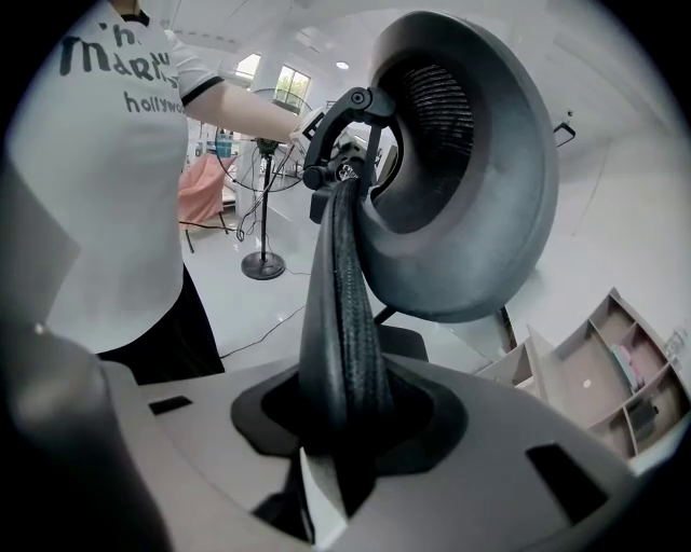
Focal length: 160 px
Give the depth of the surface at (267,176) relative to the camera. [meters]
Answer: 0.994 m
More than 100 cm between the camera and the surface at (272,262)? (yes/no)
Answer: Yes
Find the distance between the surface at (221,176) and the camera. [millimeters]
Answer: 1196 mm
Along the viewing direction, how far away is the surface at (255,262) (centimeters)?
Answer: 138.9 cm
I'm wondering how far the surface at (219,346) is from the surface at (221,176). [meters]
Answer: 1.501 m
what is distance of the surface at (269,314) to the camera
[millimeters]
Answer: 1125 mm
